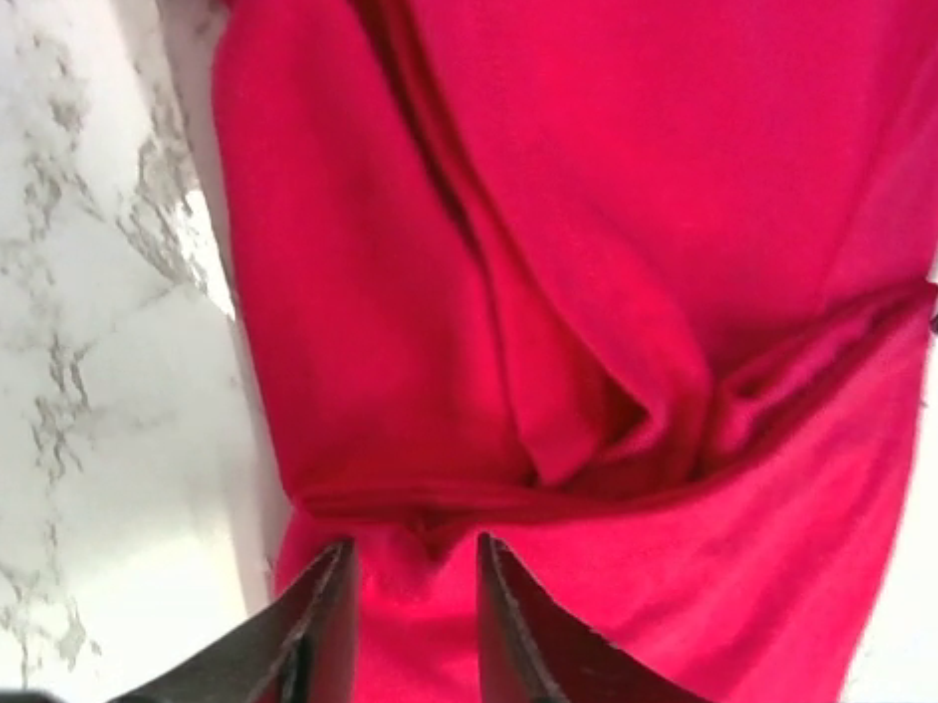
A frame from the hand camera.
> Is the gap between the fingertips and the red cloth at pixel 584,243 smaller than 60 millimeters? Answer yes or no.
no
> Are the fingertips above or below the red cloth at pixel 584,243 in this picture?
below
